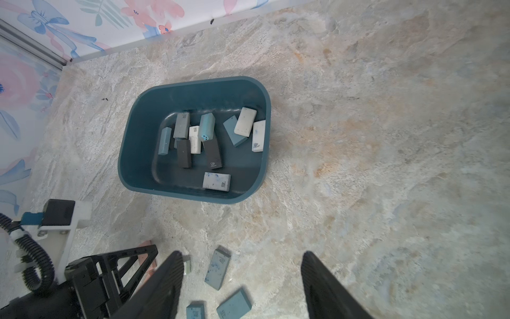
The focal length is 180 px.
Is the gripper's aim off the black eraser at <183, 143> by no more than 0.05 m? No.
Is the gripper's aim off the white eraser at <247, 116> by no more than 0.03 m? Yes.
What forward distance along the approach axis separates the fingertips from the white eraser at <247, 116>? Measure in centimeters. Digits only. 22.2
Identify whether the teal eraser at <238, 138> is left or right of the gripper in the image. left
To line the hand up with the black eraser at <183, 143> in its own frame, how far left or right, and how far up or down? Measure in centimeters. 10.4 left, then 2.5 down
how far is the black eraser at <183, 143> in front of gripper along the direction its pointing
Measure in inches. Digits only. 8.6
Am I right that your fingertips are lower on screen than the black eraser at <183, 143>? Yes.
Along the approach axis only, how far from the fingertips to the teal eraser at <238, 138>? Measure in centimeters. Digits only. 20.8
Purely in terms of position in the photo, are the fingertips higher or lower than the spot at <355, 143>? Lower.
